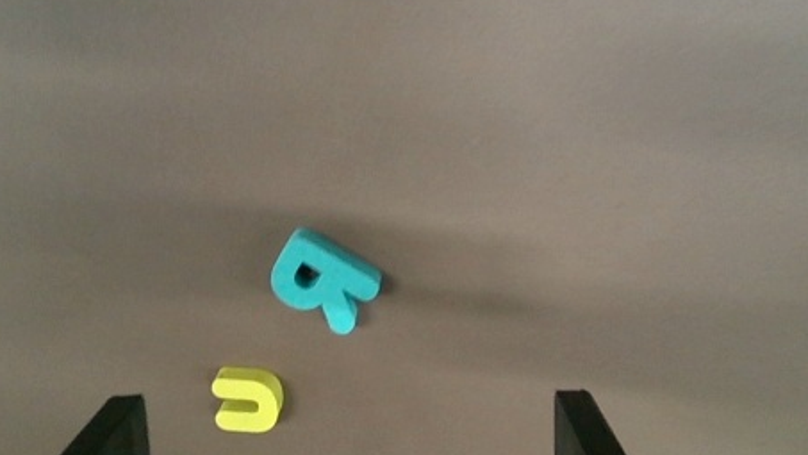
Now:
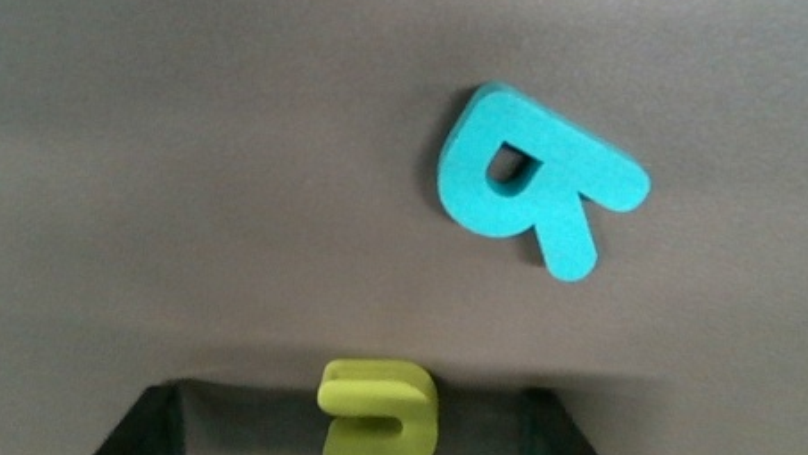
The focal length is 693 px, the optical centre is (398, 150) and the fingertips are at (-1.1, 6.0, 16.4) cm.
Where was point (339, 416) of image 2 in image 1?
[225, 399]
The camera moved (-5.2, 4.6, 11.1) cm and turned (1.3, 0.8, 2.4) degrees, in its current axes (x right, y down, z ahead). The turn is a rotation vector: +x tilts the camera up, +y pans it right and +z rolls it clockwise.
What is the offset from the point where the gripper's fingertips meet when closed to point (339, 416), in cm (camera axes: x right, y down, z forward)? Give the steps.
Match in image 1: (225, 399)
Lens distortion: small
Corrected for the turn = (225, 399) rotated by (-1.3, -0.8, -2.4) degrees = (224, 425)
Shift in x = 224 − 339 = -115 px
Pixels from centre = 224 − 398 = -174 px
Depth = (focal length × move right − pixels from centre × move ahead) ÷ shift = (693 × (-5.2) − (-174) × 11.1) ÷ (-115) = (-3603.6 − (-1931.4)) ÷ (-115) = -1672.2 ÷ (-115) = 14.5 cm
Right of the camera = (x − centre x) × depth ÷ focal length = (339 − 398) × 14.5 ÷ 693 = -1.2 cm
Down from the camera = (y − centre y) × depth ÷ focal length = (416 − 150) × 14.5 ÷ 693 = 5.6 cm
From the fingertips = (right, down, depth) − fingertips = (-1.2, 5.6, 14.5) − (-1.1, 6.0, 16.4) = (-0.1, -0.4, -1.9) cm
If I closed now, would that point be between the fingertips? yes
